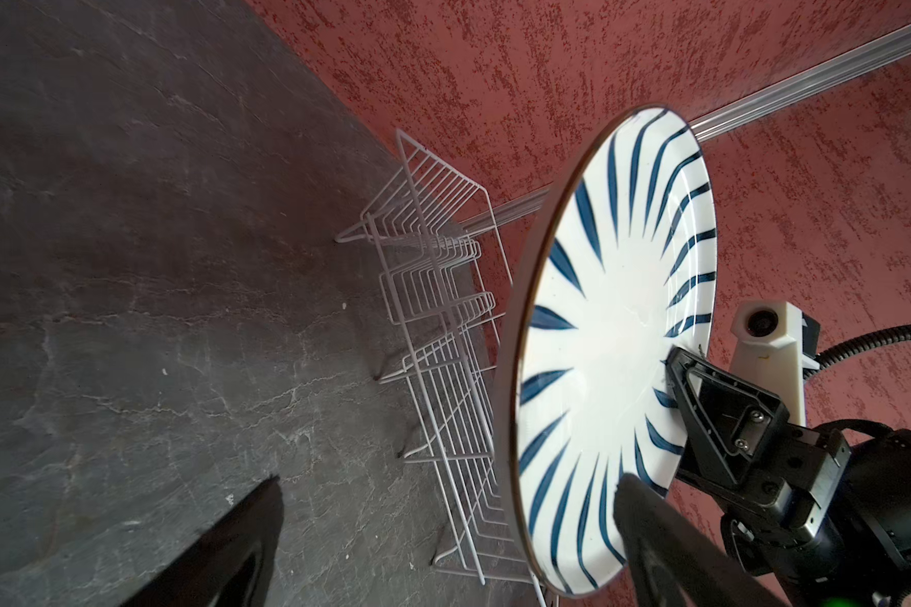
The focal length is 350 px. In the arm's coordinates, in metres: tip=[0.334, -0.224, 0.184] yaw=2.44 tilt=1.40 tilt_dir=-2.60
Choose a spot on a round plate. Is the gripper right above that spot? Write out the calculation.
Round plate: at (614, 284)
Where the gripper would land: (95, 554)
Offset right in the picture ≈ 0.038 m
Offset up in the picture ≈ 0.081 m
Picture right, in the arm's axes = (cos(yaw), sin(yaw)) = (cos(2.44), sin(2.44)) = (-0.764, 0.645)
Picture up, in the arm's axes = (-sin(yaw), cos(yaw)) = (-0.645, -0.764)
Move = offset right × picture right + offset up × picture up = 0.038 × (-0.764, 0.645) + 0.081 × (-0.645, -0.764) = (-0.081, -0.037) m
Goal = tip + move = (0.334, -0.224) + (-0.081, -0.037) = (0.253, -0.261) m
Length of the move = √((-0.081)² + (-0.037)²) = 0.089 m
Lined up (within 0.02 m)? 0.089 ≥ 0.02, so no
